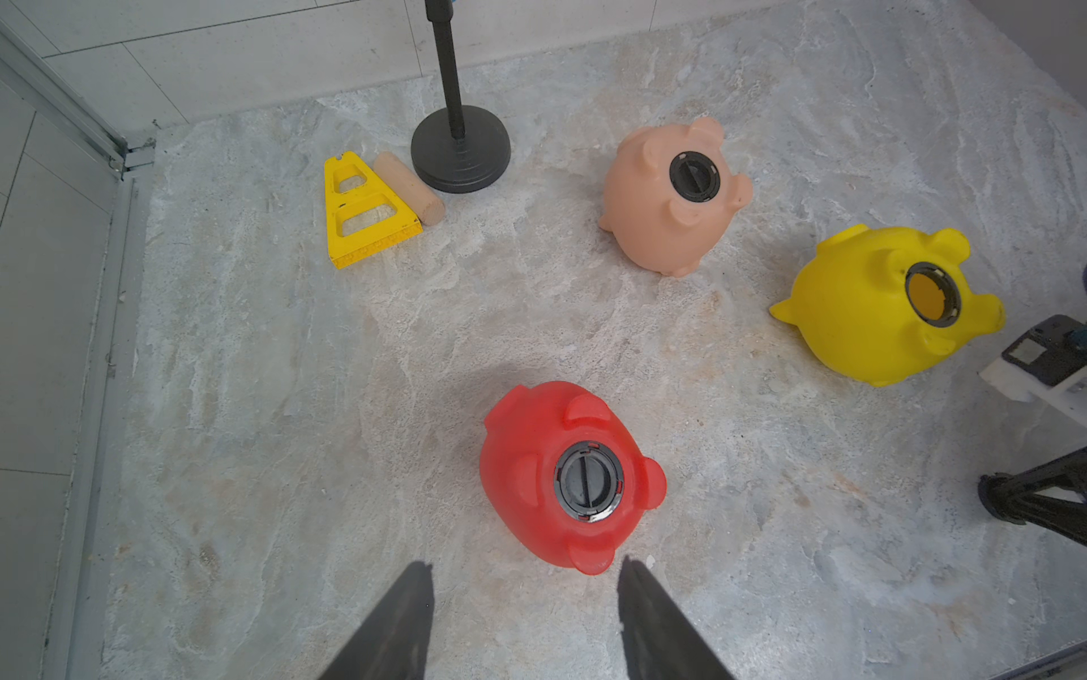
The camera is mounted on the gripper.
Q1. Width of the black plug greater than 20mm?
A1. Yes

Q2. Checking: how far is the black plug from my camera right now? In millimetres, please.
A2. 227mm

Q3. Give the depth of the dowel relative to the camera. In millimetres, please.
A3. 391mm

